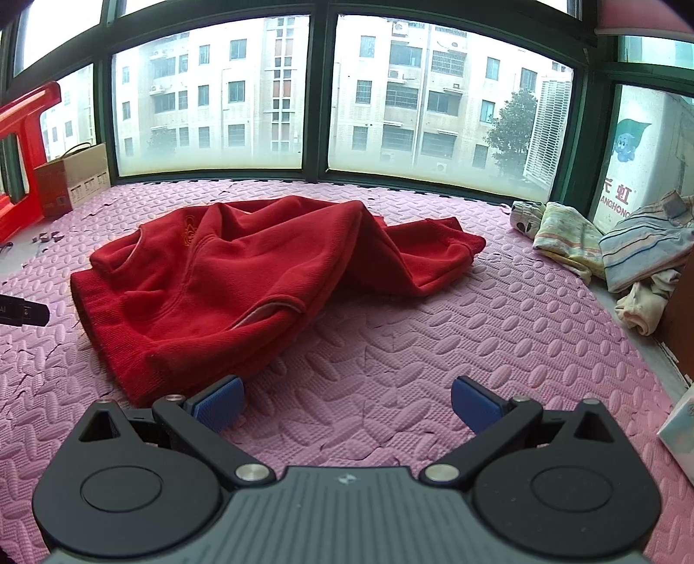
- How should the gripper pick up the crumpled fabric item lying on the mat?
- Pinch a raised fold of the cloth between the fingers and lift it gently.
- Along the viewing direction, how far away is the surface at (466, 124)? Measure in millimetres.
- Looking through the camera, the surface at (466, 124) is about 611 millimeters away.
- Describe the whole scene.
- A crumpled piece of clothing lies on a patterned mat in front of large dark-framed windows, with a two-fingered gripper in the foreground. A cardboard box sits at the left, and some folded cloths are piled at the right. Pale buildings with many windows can be seen outside.
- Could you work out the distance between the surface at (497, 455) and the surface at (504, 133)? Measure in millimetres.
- Taking depth into account, the surface at (497, 455) and the surface at (504, 133) are 765 millimeters apart.
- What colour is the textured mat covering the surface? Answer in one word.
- Pink
